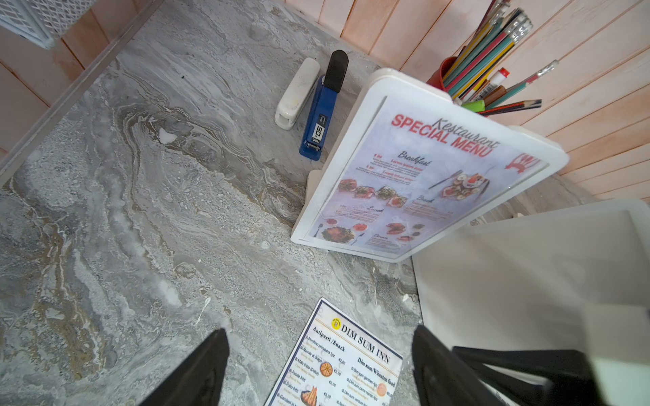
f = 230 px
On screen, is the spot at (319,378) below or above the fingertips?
Below.
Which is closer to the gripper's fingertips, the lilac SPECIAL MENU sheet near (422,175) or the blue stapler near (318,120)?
The lilac SPECIAL MENU sheet.
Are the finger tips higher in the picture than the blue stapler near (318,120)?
No.
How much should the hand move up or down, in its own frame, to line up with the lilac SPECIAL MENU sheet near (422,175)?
2.5 cm up.
